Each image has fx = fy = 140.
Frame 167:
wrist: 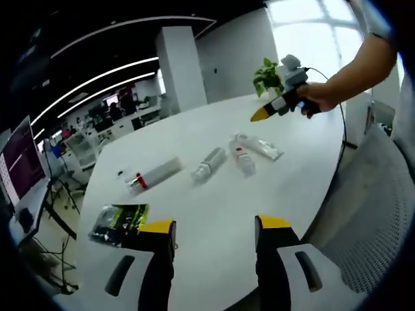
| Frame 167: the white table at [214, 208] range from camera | 24.5 cm |
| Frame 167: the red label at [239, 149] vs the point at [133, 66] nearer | the red label at [239, 149] |
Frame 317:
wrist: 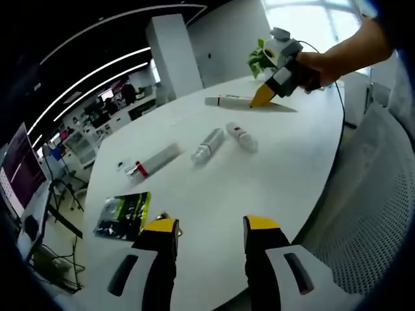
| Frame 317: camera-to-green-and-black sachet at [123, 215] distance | 23.2 cm |
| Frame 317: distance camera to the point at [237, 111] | 52.4 cm |
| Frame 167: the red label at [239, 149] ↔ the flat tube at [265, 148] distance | 7.7 cm |
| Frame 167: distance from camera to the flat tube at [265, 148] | 36.5 cm |
